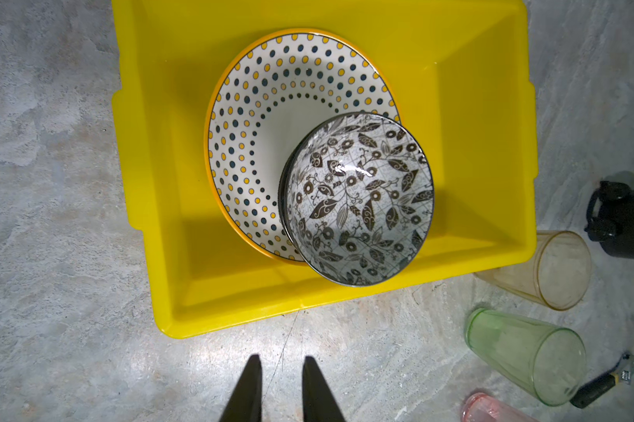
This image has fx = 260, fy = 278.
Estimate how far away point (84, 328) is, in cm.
26.2
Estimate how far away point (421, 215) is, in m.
0.205
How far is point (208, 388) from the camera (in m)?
0.292
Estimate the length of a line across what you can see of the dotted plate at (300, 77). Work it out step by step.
Physical size: about 19.1 cm
Opposite edges: (229, 218), (348, 43)
Apparent size = sqrt((348 - 229)^2 + (218 - 43)^2) = 212 px
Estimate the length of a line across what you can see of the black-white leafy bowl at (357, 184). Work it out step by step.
Physical size: about 11.8 cm
Opposite edges: (312, 130), (405, 266)
Apparent size = sqrt((405 - 312)^2 + (266 - 130)^2) = 165 px
